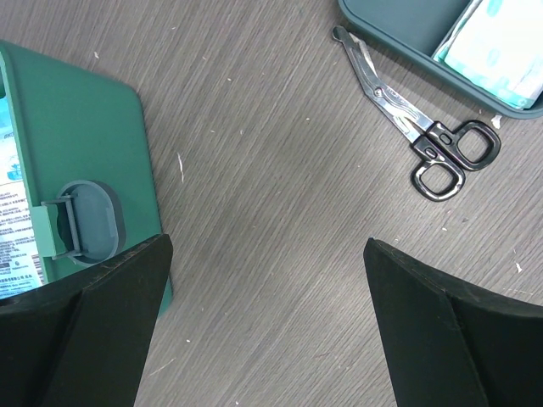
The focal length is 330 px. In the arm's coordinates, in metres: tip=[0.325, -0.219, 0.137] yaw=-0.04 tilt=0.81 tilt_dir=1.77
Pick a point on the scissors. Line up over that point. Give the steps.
Scissors: at (434, 143)
Where the gripper would land: (303, 211)
Gap right in the image ~ 0.093 m
Gap up in the image ~ 0.053 m
Image right, in the arm's axes = (cos(yaw), sin(yaw)) = (cos(-0.04), sin(-0.04)) = (0.999, -0.040)
Image up, in the arm's axes = (-sin(yaw), cos(yaw)) = (0.040, 0.999)
Move = gap right * image right + gap up * image up = 0.093 * (0.999, -0.040) + 0.053 * (0.040, 0.999) = (0.095, 0.049) m
Goal = tip + move = (0.325, -0.219) + (0.095, 0.049) = (0.420, -0.170) m
Length of the move = sqrt(0.095**2 + 0.049**2) = 0.107 m
Lined up before the move (within 0.02 m)? 0.107 >= 0.02, so no
